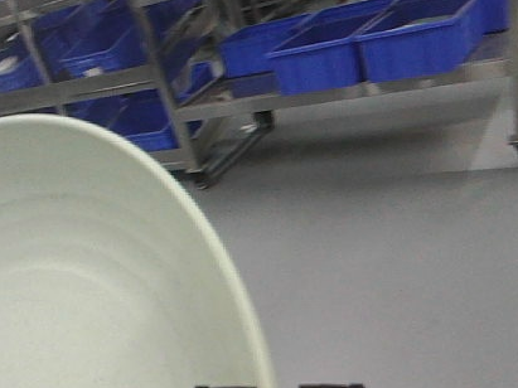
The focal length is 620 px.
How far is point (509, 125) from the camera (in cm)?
249.7
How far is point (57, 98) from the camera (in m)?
3.128
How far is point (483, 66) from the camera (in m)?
2.047
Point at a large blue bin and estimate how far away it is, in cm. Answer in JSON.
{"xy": [425, 37], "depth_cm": 202.7}
